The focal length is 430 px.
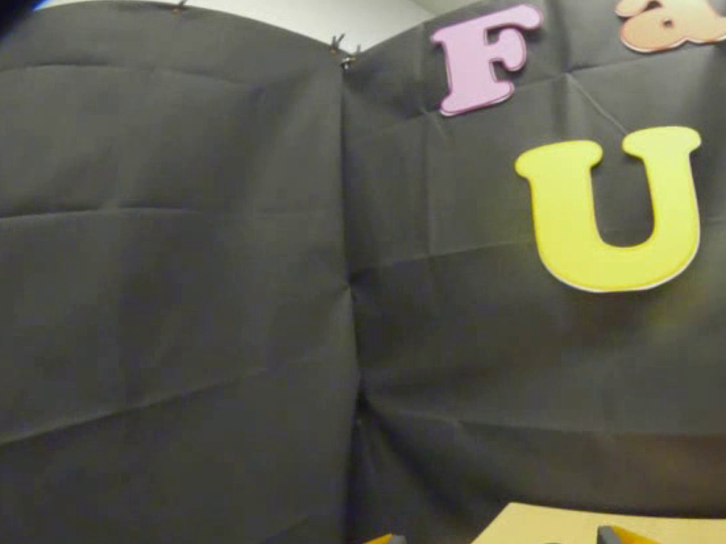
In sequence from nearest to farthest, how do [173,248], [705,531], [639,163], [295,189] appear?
1. [705,531]
2. [639,163]
3. [173,248]
4. [295,189]

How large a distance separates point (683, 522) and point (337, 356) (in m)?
0.893

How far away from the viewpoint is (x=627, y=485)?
554mm

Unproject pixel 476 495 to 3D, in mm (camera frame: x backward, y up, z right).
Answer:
(-777, -555, 222)

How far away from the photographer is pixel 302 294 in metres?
1.034

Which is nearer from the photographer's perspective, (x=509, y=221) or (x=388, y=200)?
(x=509, y=221)

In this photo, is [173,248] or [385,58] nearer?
[173,248]

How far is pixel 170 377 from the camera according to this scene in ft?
2.492

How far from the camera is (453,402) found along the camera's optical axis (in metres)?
0.846

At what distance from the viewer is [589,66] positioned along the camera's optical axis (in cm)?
73.5

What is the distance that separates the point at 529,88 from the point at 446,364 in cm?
73.6

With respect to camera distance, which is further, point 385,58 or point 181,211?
point 385,58

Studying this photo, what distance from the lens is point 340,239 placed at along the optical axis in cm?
117.0

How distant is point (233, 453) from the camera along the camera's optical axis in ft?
2.616

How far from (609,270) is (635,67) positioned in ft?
1.717

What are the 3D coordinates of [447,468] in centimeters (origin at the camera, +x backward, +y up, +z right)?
(-83.9, -49.9, 17.0)

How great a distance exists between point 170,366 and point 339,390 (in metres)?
0.444

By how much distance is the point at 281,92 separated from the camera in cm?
109.9

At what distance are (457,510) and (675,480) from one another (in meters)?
0.507

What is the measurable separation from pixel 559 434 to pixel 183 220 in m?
0.914

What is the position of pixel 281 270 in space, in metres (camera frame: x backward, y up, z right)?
(-1.007, 0.009, -0.198)

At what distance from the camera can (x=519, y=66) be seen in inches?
34.59

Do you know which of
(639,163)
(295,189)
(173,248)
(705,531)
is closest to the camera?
(705,531)
